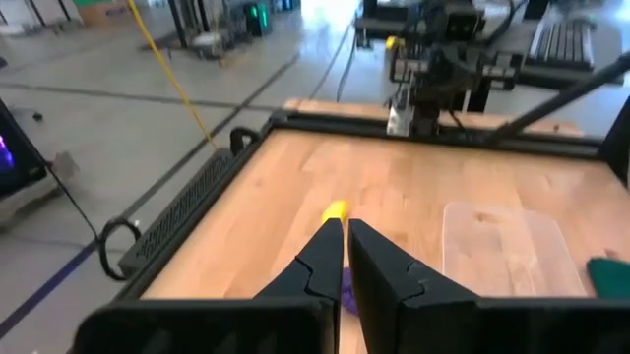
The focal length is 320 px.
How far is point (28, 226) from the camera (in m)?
1.786
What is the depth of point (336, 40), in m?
4.540
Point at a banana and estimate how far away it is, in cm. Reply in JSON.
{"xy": [335, 208], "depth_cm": 52.1}
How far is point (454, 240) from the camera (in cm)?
49.7
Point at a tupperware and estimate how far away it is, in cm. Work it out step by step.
Pixel: (502, 247)
Endpoints: (442, 248), (567, 250)
Apparent span = √((567 − 442)² + (250 − 248)²) = 125 px
Physical span ≈ 18.3 cm
Depth = focal length × physical span / apparent span = 320 × 18.3 / 125 = 46.8 cm
